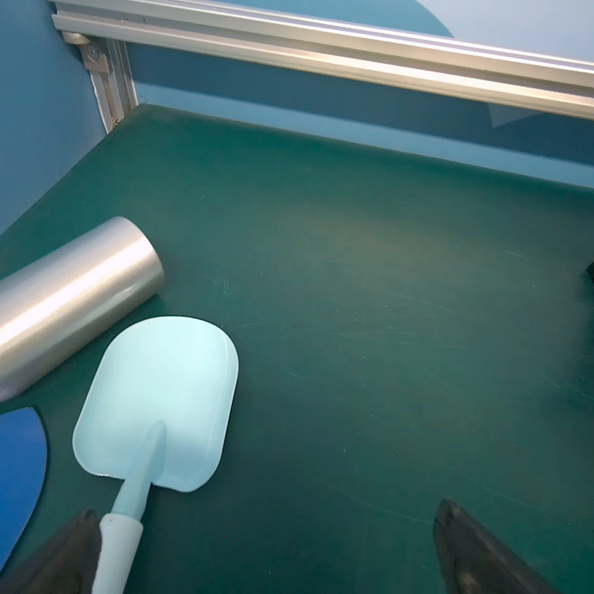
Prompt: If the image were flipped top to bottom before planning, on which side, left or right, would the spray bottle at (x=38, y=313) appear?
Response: left

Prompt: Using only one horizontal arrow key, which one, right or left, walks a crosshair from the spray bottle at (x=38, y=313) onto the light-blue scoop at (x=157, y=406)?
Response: right

